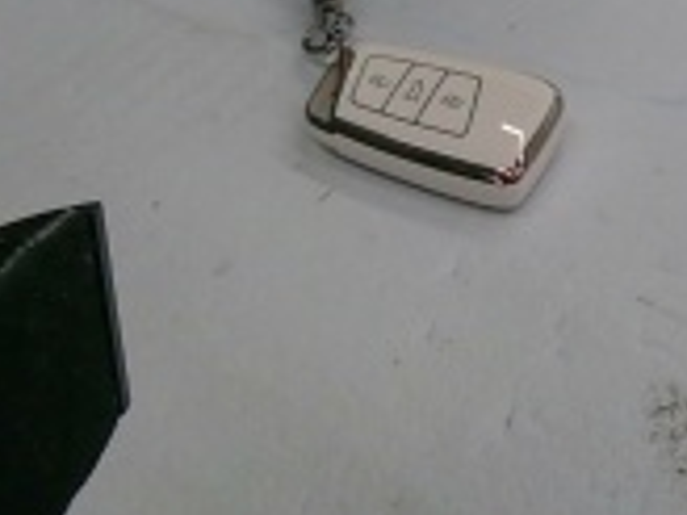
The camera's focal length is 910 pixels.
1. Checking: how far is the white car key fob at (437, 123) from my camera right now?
Looks like 22.2 centimeters.
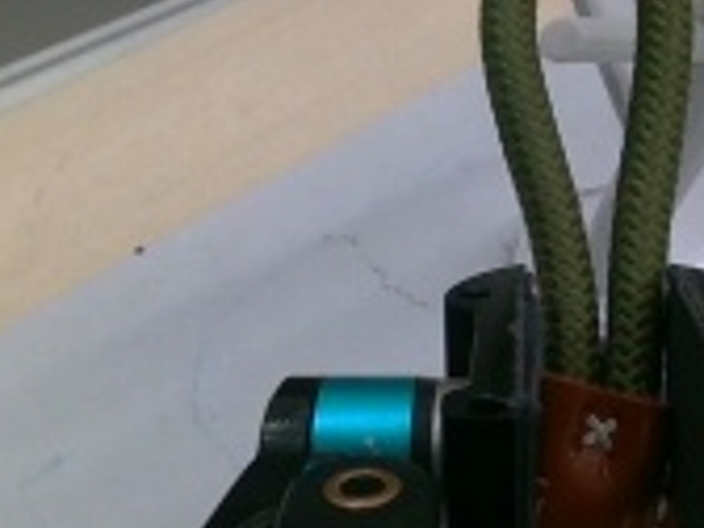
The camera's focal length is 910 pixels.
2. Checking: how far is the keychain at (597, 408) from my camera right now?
Looks like 9.0 centimeters.
